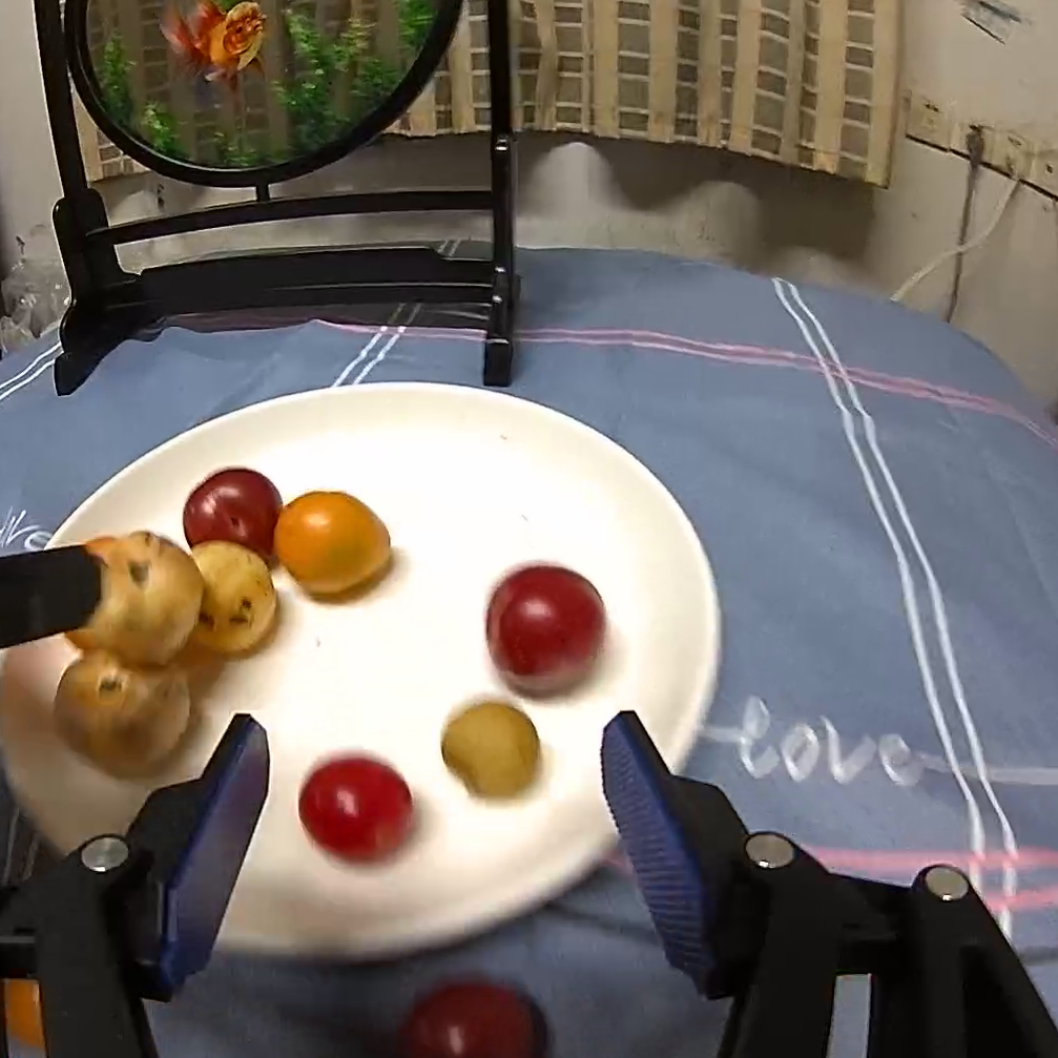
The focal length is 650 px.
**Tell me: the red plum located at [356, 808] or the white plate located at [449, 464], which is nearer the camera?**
red plum

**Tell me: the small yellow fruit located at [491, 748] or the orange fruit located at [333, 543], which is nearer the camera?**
small yellow fruit

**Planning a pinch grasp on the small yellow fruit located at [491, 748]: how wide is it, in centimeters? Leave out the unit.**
3

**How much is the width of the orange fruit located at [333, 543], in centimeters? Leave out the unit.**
4

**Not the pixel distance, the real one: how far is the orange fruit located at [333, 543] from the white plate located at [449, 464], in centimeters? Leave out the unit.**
8

